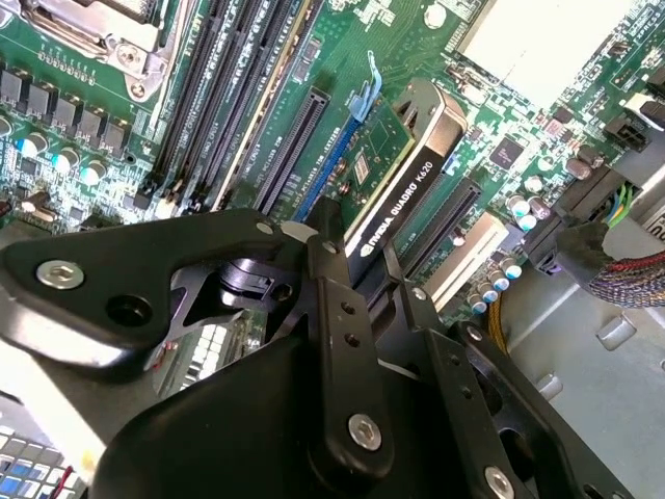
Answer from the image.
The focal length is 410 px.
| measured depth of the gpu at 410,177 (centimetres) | 11.9 |
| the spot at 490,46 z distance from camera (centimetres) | 16.0 |
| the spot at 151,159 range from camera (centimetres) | 18.7 |
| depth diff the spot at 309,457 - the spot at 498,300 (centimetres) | -16.5 |
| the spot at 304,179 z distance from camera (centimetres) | 19.1 |
